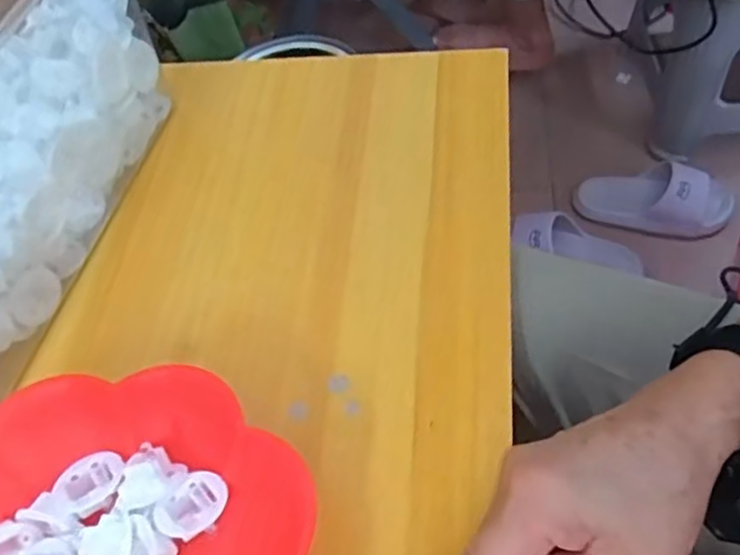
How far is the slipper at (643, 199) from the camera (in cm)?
100.6
